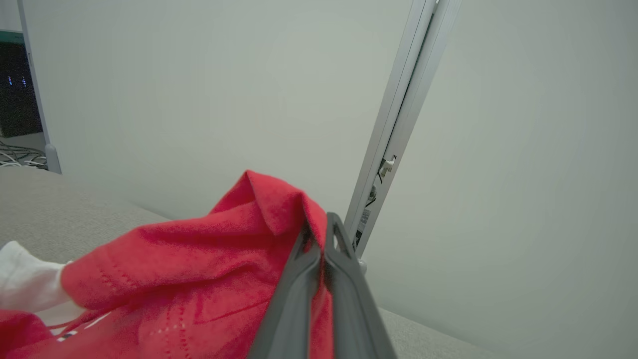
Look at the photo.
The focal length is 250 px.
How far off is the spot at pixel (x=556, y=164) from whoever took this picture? The spot at pixel (x=556, y=164) sits about 39.9 cm away.
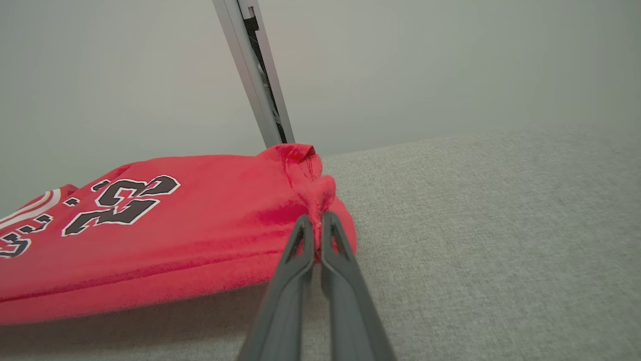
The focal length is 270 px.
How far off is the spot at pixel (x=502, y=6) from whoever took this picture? The spot at pixel (x=502, y=6) sits about 45.3 cm away.
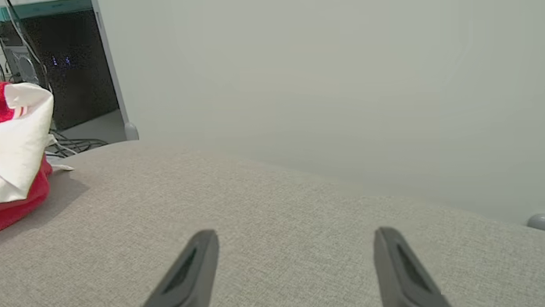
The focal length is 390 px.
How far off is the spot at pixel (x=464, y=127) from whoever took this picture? The spot at pixel (x=464, y=127) sits about 58.0 cm away.
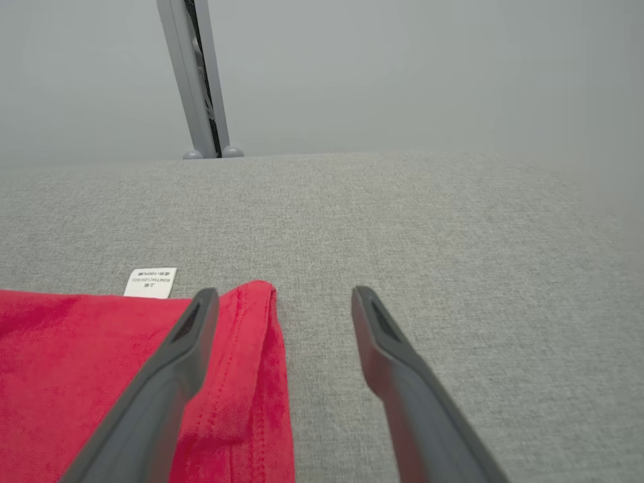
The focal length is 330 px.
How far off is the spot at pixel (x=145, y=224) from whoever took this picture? The spot at pixel (x=145, y=224) sits about 22.2 cm away.
